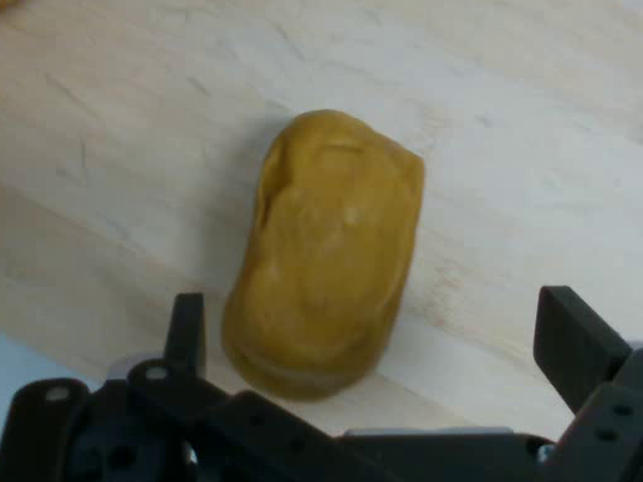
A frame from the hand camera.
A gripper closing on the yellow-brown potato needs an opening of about 4.9 centimeters.
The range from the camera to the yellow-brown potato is 22.2 centimeters.
